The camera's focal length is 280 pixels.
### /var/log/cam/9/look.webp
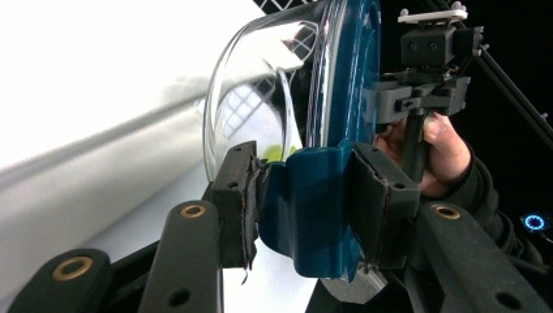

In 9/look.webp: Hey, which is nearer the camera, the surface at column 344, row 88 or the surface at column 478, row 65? The surface at column 344, row 88.
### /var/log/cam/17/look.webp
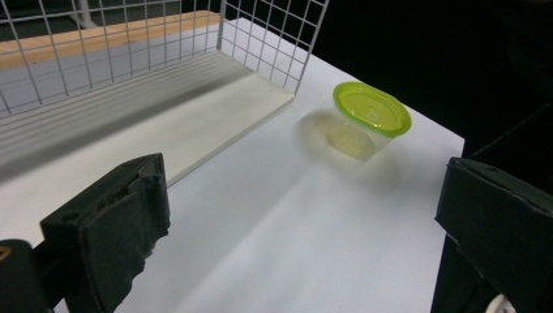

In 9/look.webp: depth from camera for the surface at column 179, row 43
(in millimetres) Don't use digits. Five hundred thirty-five millimetres.
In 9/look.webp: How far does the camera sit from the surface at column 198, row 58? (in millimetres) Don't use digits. Five hundred forty-nine millimetres.
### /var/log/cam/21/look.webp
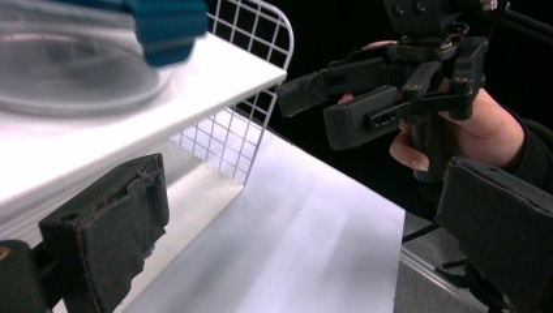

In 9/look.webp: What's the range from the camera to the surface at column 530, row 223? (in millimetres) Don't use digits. One thousand one hundred thirty millimetres.
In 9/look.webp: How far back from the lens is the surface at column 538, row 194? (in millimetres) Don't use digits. One thousand one hundred three millimetres.
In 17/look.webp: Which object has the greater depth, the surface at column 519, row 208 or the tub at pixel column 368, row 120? The tub at pixel column 368, row 120.
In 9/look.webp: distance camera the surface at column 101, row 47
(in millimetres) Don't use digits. Four hundred eleven millimetres.
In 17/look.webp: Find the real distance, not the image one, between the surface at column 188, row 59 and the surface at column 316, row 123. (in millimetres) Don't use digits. Two hundred four millimetres.
